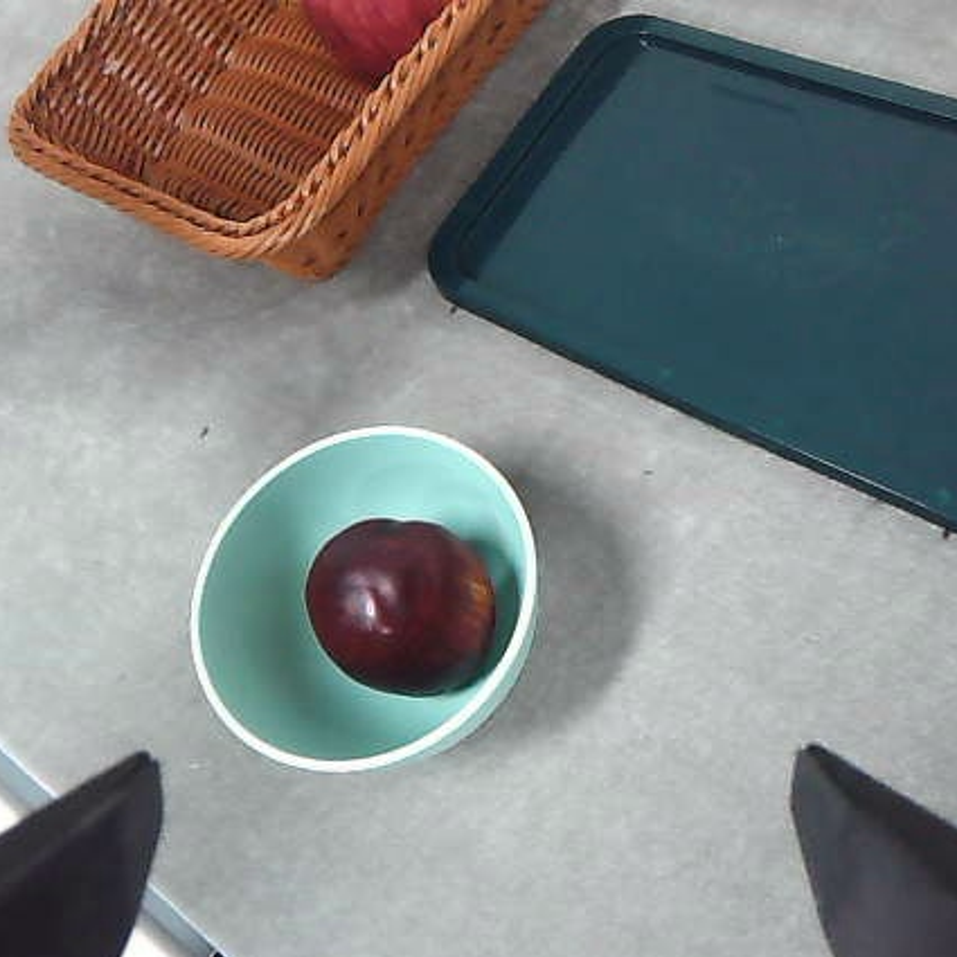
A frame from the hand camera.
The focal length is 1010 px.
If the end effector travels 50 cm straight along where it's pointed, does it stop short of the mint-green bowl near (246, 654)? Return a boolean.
False
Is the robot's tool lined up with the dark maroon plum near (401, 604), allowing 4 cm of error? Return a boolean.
False
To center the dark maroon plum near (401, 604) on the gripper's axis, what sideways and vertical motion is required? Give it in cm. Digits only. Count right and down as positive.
[-2.5, 6.5]
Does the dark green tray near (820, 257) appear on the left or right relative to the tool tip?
right
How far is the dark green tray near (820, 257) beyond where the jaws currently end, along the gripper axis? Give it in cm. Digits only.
29.9
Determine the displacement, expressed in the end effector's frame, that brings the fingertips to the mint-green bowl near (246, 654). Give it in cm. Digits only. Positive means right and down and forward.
[-8.0, 9.2, 20.7]
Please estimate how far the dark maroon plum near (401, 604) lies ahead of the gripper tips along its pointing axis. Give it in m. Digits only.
0.189
